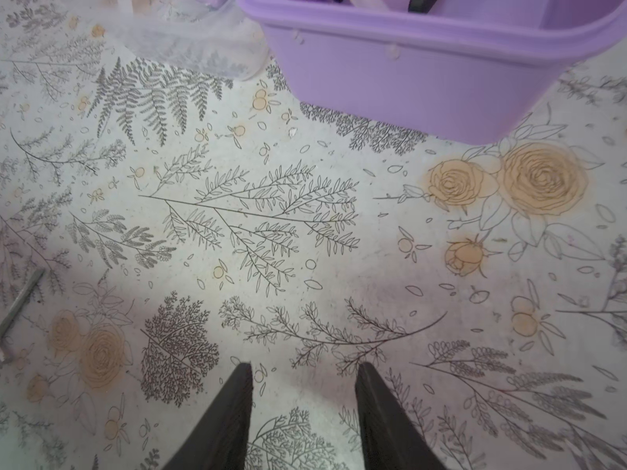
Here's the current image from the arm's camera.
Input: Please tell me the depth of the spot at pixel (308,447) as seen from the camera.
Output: 14 cm
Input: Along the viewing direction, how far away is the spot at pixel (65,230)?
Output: 21 cm
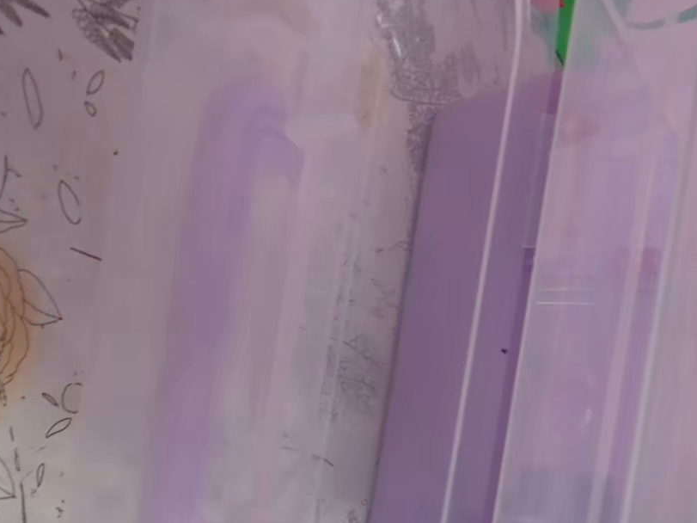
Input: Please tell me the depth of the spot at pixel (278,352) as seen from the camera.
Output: 21 cm
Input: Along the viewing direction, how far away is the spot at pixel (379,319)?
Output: 26 cm
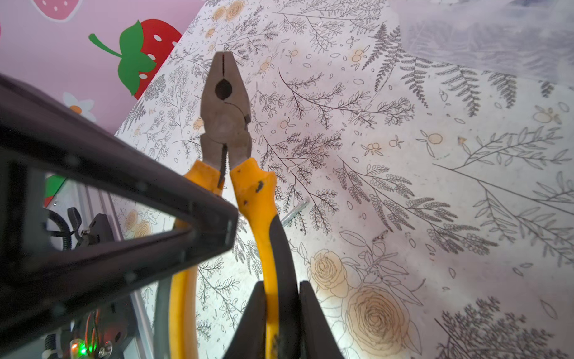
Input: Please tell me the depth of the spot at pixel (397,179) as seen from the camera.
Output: 16 cm
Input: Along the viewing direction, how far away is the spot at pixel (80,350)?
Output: 24 cm
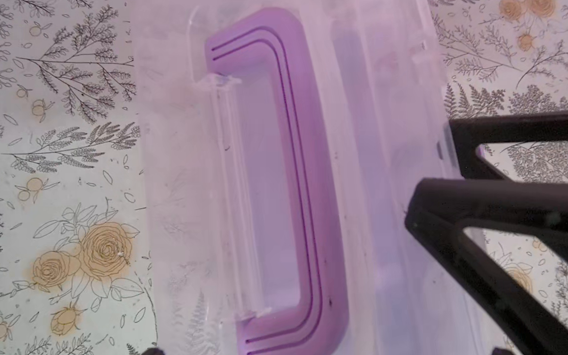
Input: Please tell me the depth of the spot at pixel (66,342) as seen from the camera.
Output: 29 cm
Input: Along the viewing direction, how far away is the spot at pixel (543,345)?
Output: 7 cm
